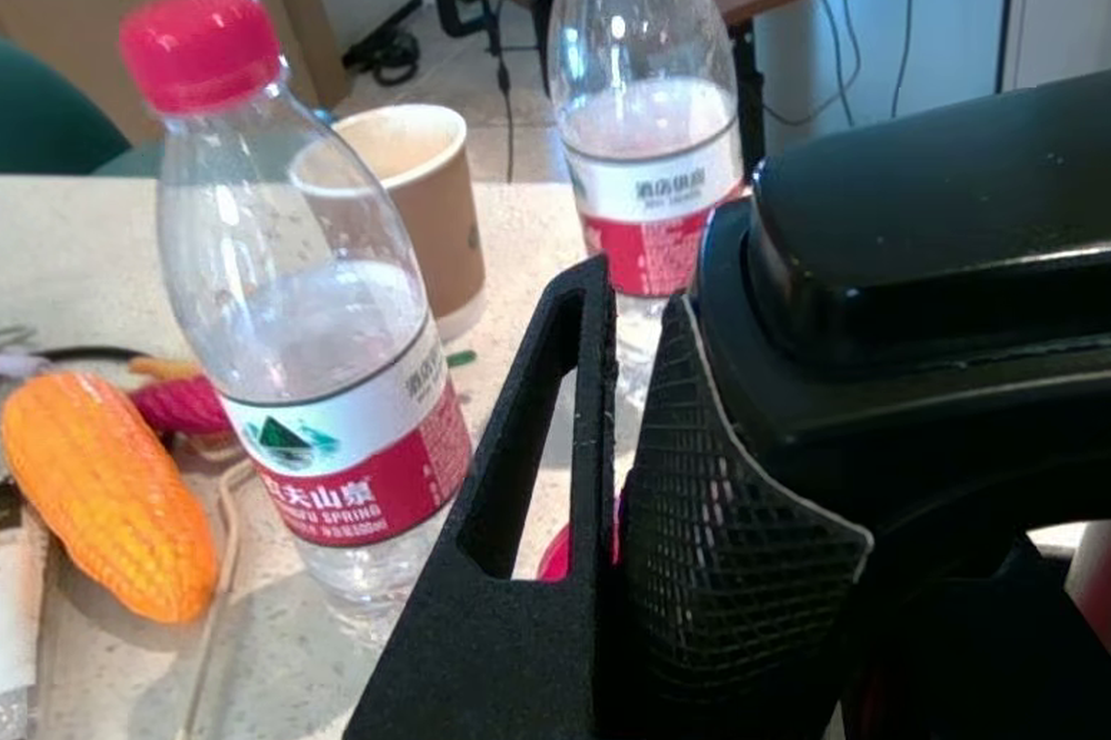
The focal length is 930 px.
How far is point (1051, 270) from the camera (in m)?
0.063
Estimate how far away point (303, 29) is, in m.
2.662
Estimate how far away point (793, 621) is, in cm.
7.6
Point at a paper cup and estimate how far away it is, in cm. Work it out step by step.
Pixel: (403, 139)
Edge pixels: (390, 107), (484, 289)
Size in the image = √((484 - 390)² + (289 - 107)²) = 205 px
Actual size ≈ 9.8 cm
Distance from the camera = focal length × actual size / size in the image = 930 × 9.8 / 205 = 44.5 cm
